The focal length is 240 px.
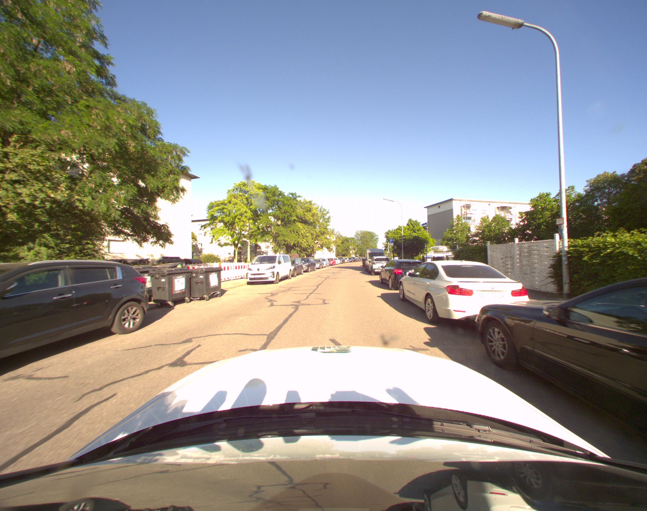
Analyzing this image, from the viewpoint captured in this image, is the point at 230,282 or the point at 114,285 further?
the point at 230,282

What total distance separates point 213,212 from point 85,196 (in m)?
36.7

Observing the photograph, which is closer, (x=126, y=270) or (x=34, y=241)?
(x=126, y=270)

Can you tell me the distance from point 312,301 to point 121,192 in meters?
7.35

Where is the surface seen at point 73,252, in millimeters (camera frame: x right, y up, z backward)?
(-8835, 64, -8391)

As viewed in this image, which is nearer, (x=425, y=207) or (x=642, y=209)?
(x=642, y=209)

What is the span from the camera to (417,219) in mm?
33267

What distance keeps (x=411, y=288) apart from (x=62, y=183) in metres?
12.8

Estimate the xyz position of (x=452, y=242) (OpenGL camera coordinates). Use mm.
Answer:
(31181, 2758, -60549)

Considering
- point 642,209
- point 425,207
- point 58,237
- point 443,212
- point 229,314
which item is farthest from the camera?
point 425,207

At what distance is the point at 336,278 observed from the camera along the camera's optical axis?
17.4 m

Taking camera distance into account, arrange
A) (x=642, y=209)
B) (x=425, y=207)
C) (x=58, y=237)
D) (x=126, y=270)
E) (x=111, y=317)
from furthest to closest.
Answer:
(x=425, y=207) > (x=642, y=209) > (x=58, y=237) > (x=126, y=270) > (x=111, y=317)

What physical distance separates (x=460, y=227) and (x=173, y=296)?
63.2 metres

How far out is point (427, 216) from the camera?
244 feet

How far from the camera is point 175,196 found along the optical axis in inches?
382

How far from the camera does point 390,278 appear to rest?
11.2m

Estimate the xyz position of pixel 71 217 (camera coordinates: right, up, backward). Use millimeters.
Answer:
(-8656, 1229, -8166)

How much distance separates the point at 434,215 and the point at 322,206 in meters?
33.3

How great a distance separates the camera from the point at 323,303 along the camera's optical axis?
7816mm

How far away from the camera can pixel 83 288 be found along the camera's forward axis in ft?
14.7

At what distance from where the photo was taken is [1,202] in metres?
6.42

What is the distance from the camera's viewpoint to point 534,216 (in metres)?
36.9

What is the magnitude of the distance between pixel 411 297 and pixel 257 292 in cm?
714
